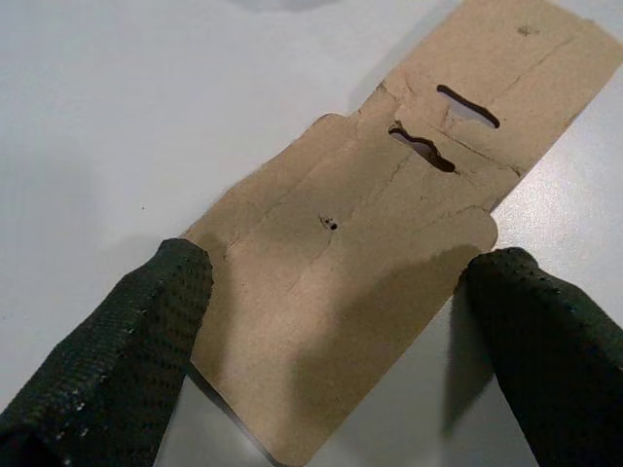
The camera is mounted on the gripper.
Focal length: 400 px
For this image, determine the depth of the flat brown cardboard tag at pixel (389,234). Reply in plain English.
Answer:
The depth is 3.9 inches.
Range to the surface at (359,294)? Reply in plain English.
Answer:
3.7 inches.
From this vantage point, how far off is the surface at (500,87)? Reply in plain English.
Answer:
It's 4.8 inches away.
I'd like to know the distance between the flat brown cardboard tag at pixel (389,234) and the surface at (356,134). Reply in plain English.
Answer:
Roughly 1.3 inches.
